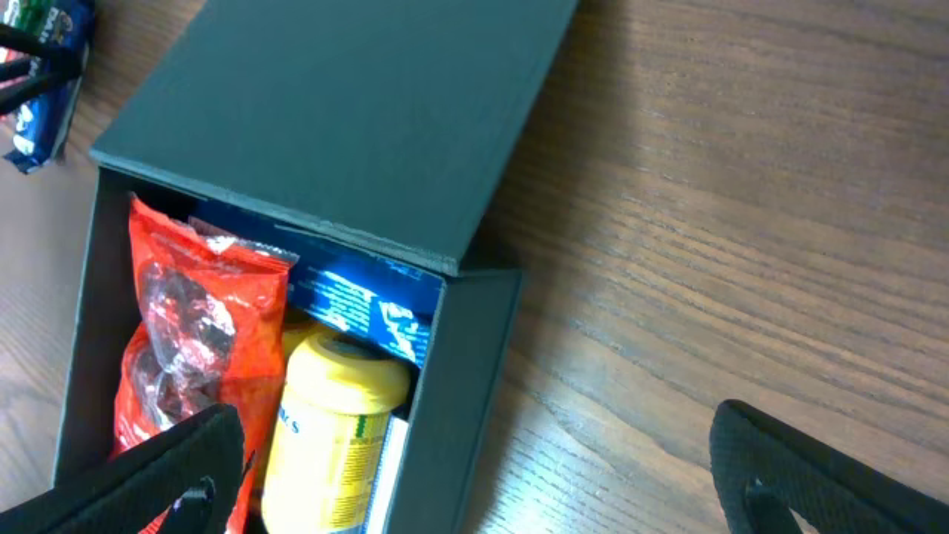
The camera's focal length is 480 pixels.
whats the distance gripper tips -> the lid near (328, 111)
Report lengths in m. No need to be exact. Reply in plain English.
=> The lid near (328, 111) lies roughly 0.15 metres from the fingertips.
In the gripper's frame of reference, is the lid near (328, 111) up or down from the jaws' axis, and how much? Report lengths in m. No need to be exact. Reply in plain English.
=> The gripper's vertical error to the lid near (328, 111), expressed in its own frame, is 0.05 metres up.
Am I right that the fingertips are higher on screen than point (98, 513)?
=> Yes.
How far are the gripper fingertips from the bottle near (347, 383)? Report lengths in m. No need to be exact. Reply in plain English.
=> Distance from the claw tips to the bottle near (347, 383) is estimated at 0.13 metres.
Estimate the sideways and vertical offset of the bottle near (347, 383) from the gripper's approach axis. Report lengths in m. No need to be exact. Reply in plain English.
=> To center the bottle near (347, 383) on the tool axis, the gripper moves 0.05 metres to the left and 0.06 metres down.
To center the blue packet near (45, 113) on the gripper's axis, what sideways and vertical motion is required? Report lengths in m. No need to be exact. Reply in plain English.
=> To face the blue packet near (45, 113) head-on, the hand should translate 0.32 metres to the left and 0.03 metres up.
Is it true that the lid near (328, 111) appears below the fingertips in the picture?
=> No.
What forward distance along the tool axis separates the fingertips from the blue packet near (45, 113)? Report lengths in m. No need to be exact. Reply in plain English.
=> Measured along the approach axis, the fingertips are short of the blue packet near (45, 113) by 0.29 metres.
